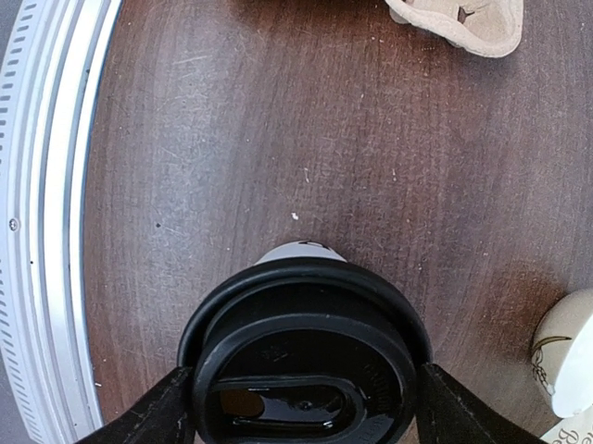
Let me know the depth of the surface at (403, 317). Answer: around 0.090m
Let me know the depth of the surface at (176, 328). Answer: around 0.205m
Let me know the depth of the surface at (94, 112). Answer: around 0.183m
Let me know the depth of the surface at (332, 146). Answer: around 0.193m
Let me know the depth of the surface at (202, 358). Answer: around 0.080m
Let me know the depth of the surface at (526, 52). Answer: around 0.187m
